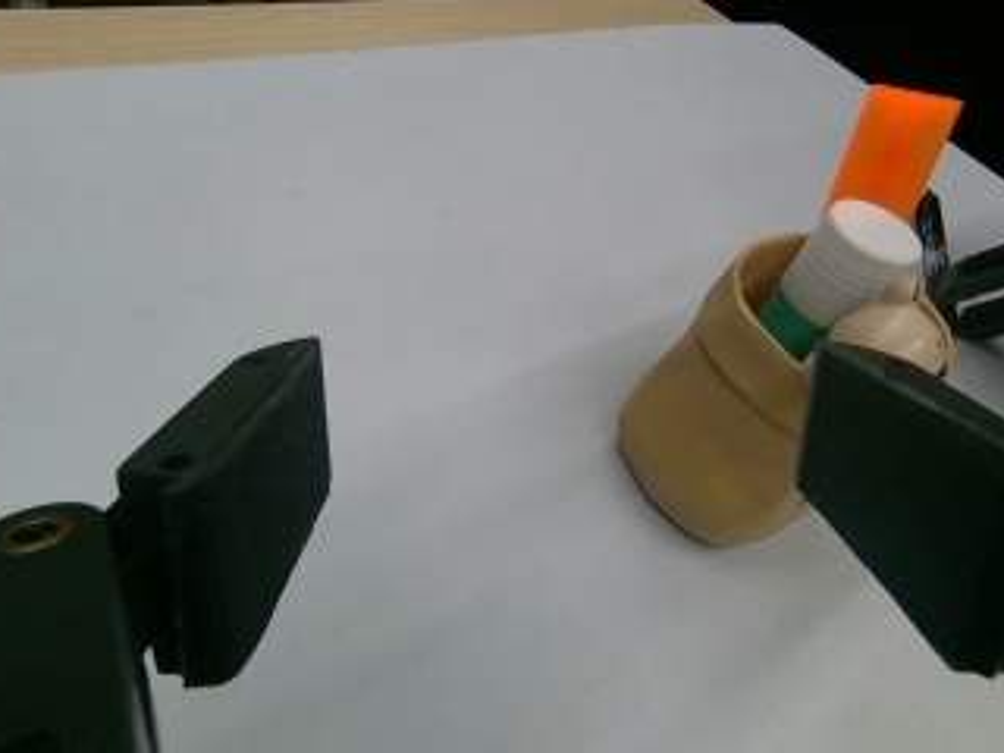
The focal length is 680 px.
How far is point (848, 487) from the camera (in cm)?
9.7
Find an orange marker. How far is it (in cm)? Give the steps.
Location: (898, 149)
Opposite edges: (850, 138), (932, 169)
Span in the image = √((932 - 850)² + (169 - 138)²) = 88 px
Actual span ≈ 2.5 cm
Depth = focal length · actual span / span in the image = 680 · 2.5 / 88 = 19.3 cm
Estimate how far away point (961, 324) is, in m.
0.344
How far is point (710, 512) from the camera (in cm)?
21.4
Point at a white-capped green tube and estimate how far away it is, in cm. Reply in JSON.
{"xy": [839, 268], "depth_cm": 17.5}
